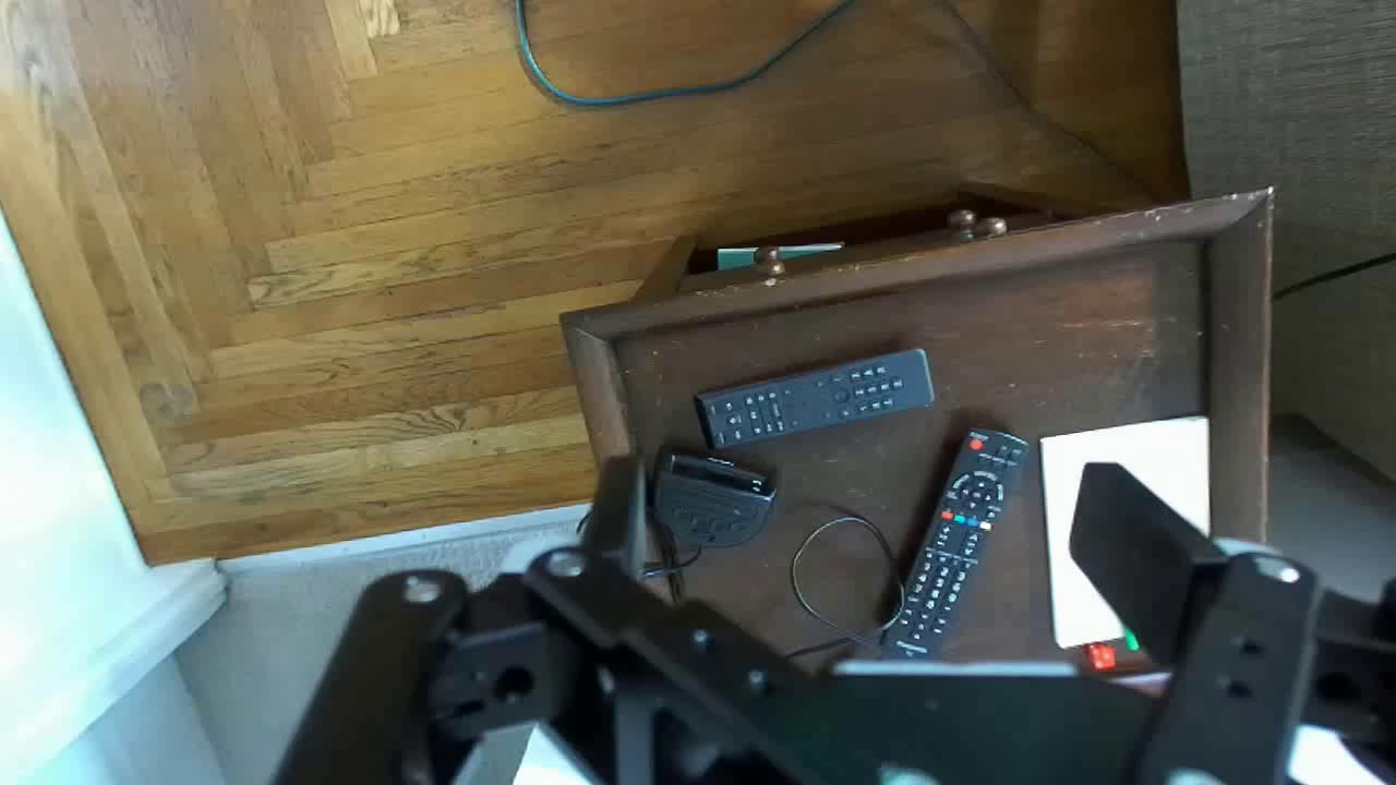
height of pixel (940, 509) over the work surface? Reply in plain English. It's 25 mm up.
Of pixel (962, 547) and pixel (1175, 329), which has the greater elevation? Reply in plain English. It's pixel (962, 547).
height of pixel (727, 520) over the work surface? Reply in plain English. It's 41 mm up.
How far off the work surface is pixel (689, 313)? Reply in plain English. It's 23 mm up.
